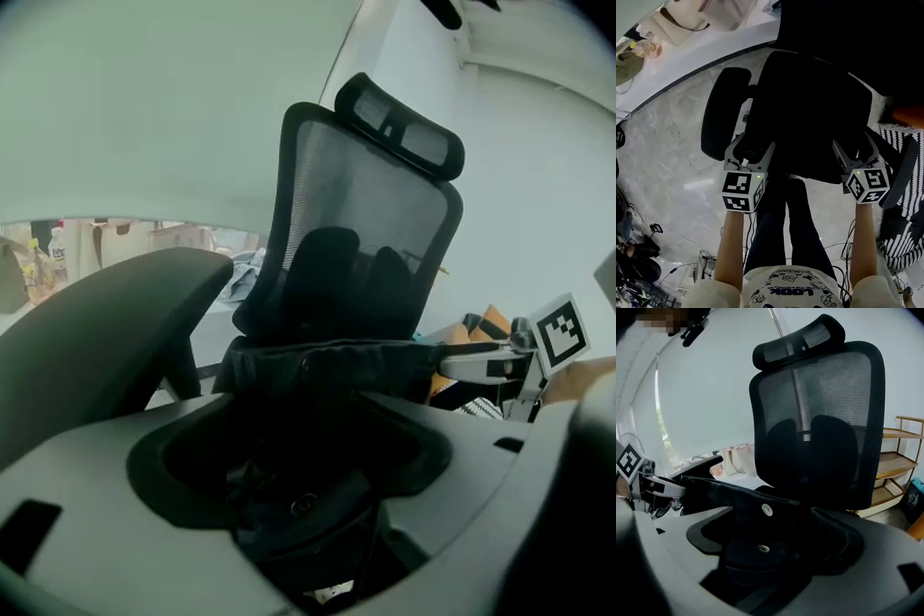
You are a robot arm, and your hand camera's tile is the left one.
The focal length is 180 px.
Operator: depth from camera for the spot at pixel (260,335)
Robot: Roughly 43.3 centimetres from the viewpoint.
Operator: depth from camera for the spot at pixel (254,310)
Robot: Roughly 39.3 centimetres from the viewpoint.
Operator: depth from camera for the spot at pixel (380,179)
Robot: Roughly 37.9 centimetres from the viewpoint.
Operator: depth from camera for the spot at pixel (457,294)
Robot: Roughly 115.6 centimetres from the viewpoint.
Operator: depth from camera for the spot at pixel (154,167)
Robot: Roughly 34.9 centimetres from the viewpoint.
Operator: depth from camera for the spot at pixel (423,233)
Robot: Roughly 43.7 centimetres from the viewpoint.
